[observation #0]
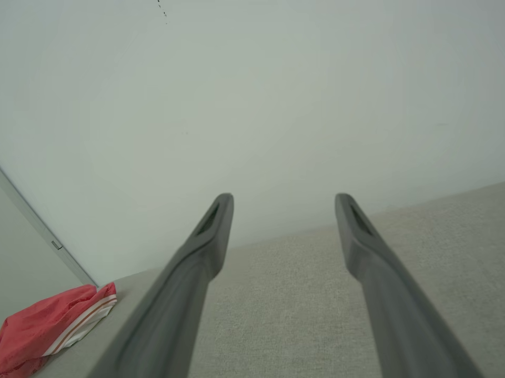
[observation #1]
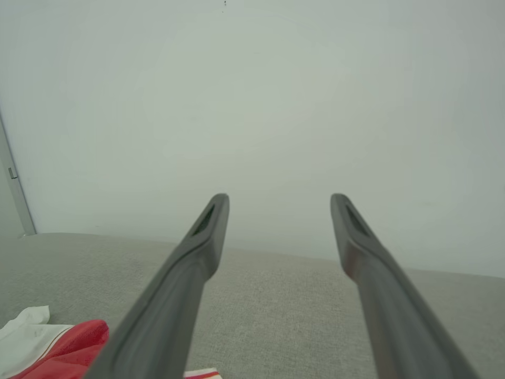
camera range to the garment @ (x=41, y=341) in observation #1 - 0.305 metres
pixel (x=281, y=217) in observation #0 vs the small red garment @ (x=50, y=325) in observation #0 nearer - The small red garment @ (x=50, y=325) in observation #0
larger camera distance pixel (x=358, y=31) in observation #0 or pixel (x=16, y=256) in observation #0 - Pixel (x=16, y=256) in observation #0
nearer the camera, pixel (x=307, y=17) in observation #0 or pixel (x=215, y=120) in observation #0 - Pixel (x=307, y=17) in observation #0
